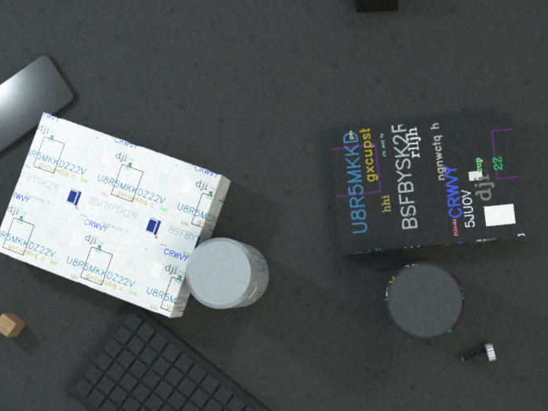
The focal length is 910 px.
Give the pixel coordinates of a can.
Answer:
(227, 273)

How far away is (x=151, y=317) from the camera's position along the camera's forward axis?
3.415 feet

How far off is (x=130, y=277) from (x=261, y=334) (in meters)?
0.164

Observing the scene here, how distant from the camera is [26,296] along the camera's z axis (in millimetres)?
1077

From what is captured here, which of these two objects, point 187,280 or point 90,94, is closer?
point 187,280

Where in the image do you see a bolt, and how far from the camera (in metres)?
(481, 353), 0.990 metres

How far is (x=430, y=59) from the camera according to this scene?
1040mm

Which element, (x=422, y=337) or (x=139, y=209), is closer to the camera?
(x=422, y=337)

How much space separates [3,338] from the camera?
107.6cm

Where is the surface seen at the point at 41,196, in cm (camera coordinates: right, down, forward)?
(-26.4, -1.1, 102.6)

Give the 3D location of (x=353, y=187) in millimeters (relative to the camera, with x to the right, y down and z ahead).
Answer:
(88, -20, 1008)

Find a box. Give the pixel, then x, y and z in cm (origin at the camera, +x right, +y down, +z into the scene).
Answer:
[111,214], at (-18.2, 1.1, 101.2)

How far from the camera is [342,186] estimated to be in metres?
1.009

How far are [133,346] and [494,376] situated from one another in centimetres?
40.6

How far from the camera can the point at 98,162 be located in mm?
1020

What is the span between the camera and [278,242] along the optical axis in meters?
1.043

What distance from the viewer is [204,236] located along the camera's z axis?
1.020 m

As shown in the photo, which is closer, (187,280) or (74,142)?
(187,280)

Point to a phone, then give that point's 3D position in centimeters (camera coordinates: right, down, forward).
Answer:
[13,110], at (-31.5, -11.5, 109.3)

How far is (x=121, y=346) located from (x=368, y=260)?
0.299 m

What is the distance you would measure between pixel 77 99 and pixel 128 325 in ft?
0.923
